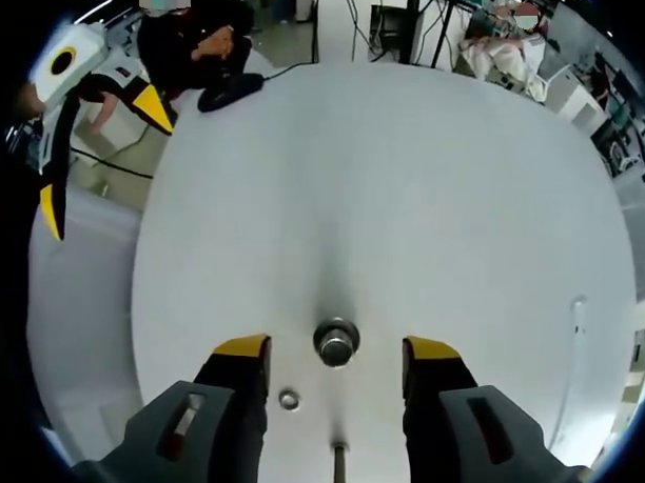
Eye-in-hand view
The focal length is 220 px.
From the look of it, the large upright bolt near (336, 342) is 10.9 centimeters from the camera.
Measured point to point, the large upright bolt near (336, 342) and point (215, 183) are 20.7 centimeters apart.
The front-to-back separation from point (274, 269) back to point (215, 183) is 3.4 centimeters.
Point (272, 229) sits 20.1 centimeters from the camera.
Looking through the camera, point (209, 170) is about 23.1 centimeters away.
Point (396, 344) appears at a camera distance of 16.3 centimeters.
Relative to the camera, point (402, 327) sits at a depth of 16.7 centimeters.
